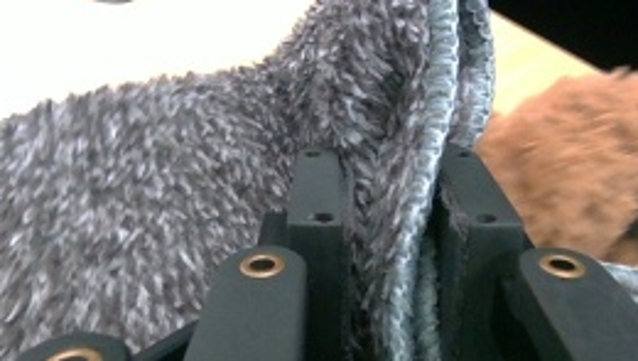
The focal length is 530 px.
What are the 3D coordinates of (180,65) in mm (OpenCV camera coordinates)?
(-93, -78, 368)

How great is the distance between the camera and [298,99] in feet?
0.394

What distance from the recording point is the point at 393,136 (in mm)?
102

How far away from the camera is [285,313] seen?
6.7 centimetres

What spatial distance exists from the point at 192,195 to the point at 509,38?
394 mm

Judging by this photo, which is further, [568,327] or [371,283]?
[371,283]

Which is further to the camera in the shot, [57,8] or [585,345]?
[57,8]

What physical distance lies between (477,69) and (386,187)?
39mm

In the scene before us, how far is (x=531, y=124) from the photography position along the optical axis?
0.182m

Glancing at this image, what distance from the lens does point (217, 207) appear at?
123 mm

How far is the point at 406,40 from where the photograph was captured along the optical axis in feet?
0.332

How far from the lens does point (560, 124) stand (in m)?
0.182

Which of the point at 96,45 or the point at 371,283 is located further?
the point at 96,45

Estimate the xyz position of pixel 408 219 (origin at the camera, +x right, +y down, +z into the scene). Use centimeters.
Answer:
(1.6, 0.7, 9.2)

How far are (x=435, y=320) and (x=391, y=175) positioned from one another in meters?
0.027

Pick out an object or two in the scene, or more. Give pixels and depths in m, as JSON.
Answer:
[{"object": "fuzzy grey knit garment", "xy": [197, 182], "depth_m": 0.123}]

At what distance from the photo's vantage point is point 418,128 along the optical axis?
0.317 feet
